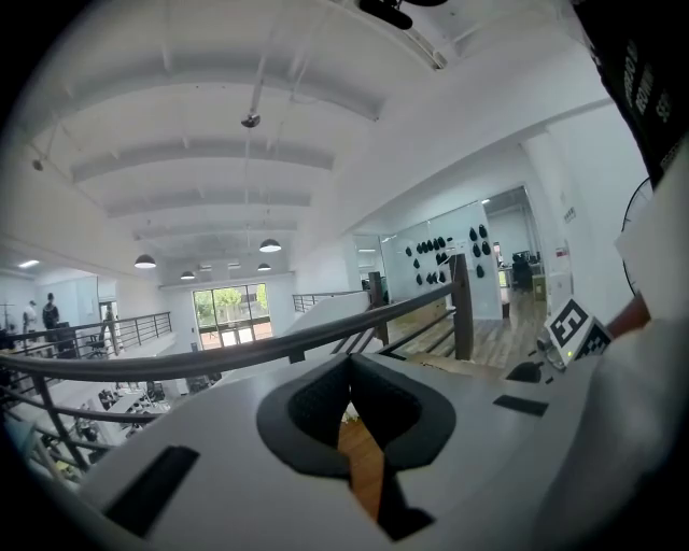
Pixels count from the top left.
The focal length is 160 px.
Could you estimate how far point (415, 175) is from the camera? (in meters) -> 1.69 m
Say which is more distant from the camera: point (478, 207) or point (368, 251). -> point (368, 251)
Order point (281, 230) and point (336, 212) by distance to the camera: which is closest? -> point (336, 212)
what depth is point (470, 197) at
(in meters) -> 2.32 m
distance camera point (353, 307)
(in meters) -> 2.43 m
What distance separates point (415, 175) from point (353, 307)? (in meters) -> 1.97 m
